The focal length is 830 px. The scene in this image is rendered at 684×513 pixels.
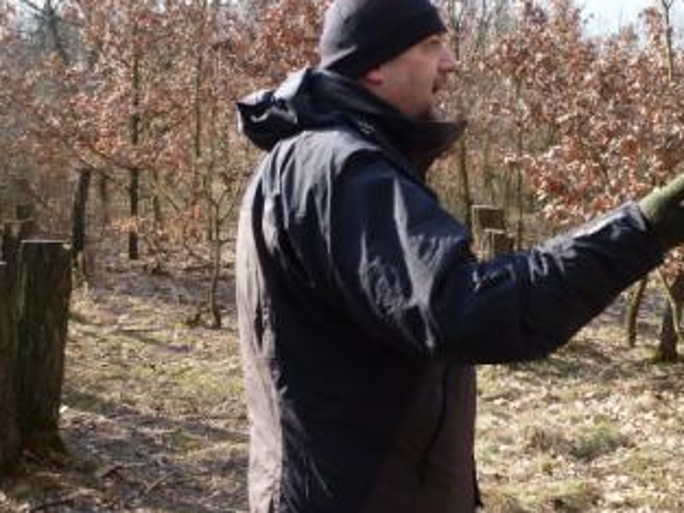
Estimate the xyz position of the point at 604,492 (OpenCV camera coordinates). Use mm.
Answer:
(1732, 1559, 5369)

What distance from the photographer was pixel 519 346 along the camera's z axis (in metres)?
1.41

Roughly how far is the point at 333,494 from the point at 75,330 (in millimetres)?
8817

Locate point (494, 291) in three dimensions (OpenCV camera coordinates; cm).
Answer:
(26, 6, 139)

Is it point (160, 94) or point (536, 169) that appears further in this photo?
point (160, 94)

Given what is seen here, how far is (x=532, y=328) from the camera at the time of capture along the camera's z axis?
1399 millimetres

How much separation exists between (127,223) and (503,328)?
465 inches

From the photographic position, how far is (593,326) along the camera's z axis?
10126mm

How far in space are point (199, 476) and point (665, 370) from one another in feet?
16.3

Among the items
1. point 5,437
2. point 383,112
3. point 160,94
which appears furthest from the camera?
point 160,94

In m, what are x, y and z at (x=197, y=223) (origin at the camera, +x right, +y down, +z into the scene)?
(-2.11, -0.50, 12.74)

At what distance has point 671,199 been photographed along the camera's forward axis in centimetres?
144

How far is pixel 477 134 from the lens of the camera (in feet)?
56.5

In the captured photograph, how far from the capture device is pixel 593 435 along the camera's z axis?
6.38 metres

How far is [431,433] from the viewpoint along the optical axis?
1.84 metres

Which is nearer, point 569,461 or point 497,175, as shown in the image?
point 569,461

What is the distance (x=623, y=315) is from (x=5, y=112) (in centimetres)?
1206

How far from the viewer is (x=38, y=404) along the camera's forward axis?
5.84 meters

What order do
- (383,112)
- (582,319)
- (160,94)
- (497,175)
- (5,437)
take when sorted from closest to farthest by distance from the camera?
(582,319) < (383,112) < (5,437) < (160,94) < (497,175)

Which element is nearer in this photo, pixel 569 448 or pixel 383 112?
pixel 383 112

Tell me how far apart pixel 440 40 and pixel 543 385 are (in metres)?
6.57

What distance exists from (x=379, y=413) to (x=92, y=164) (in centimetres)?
1372

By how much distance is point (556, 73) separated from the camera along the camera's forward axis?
864 cm
